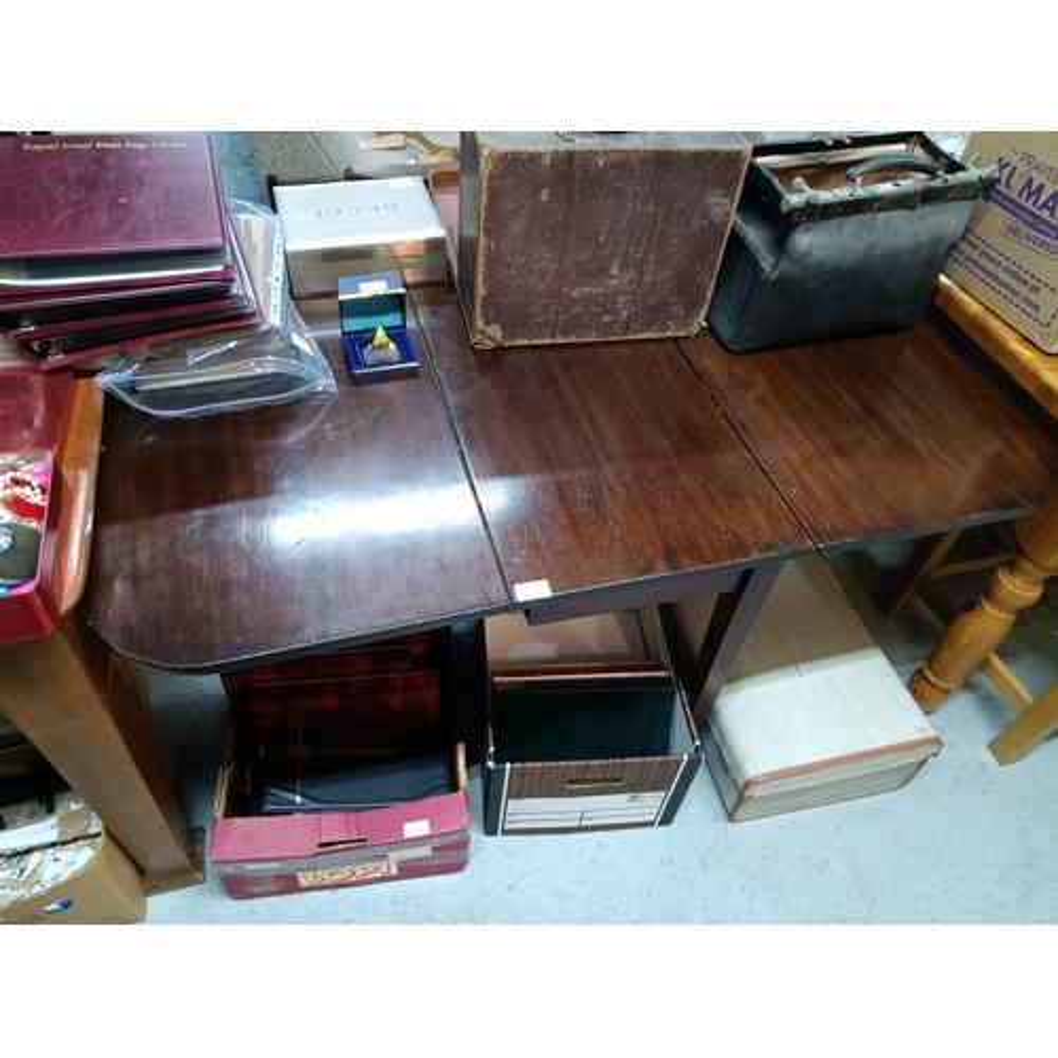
### Can you measure the worn leather case located at <838, 238> to the black handle located at <891, 166>? (in feet) Use a full sentence.
The Euclidean distance from the worn leather case located at <838, 238> to the black handle located at <891, 166> measures 0.4 feet.

### distance from pixel <872, 381> to the brown leather suitcase located at <593, 233>? (in feet) Reply in plain English.
Straight-line distance, pixel <872, 381> to the brown leather suitcase located at <593, 233>: 1.5 feet.

### Find the distance between the black handle and the camera. (in feet) Use a full sentence.
The image puts the black handle at a depth of 4.6 feet.

### Is the brown leather suitcase less than 2.9 feet from the camera?
Nope

### From the camera's point of view, is pixel <210, 229> or pixel <957, 312> farther away? Use a full sentence.
From the camera's viewpoint, the farther of pixel <957, 312> and pixel <210, 229> is pixel <957, 312>.

### Give me the direct distance from pixel <957, 312> to pixel <866, 479>. (in feet) Use a full sentence.
The distance from pixel <957, 312> to pixel <866, 479> is 1.2 feet.

### camera to the worn leather case located at <838, 238> distance pls
(in feet) Use a full sentence.
The distance between the lens and the worn leather case located at <838, 238> is 4.6 feet.

